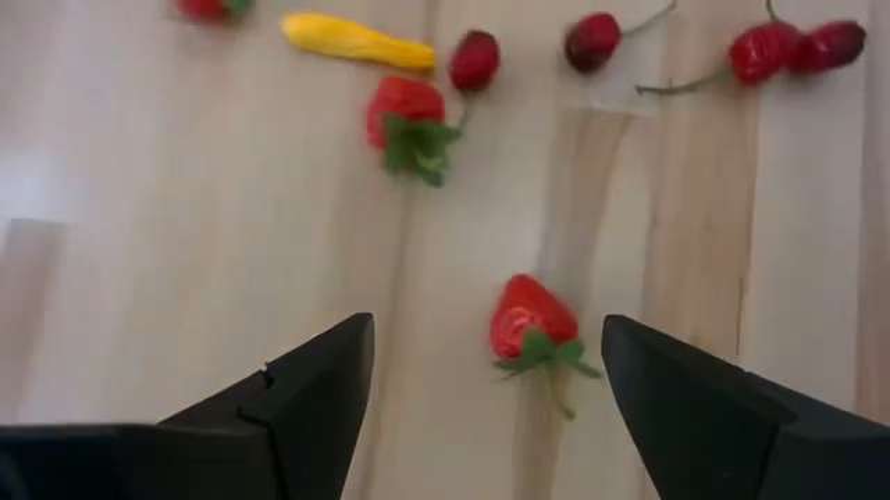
How far left/right must the TCP travel to sit in line with the strawberry @ column 530, row 322? right 18mm
gripper pushed 70mm where it points... still short of the strawberry @ column 530, row 322? no
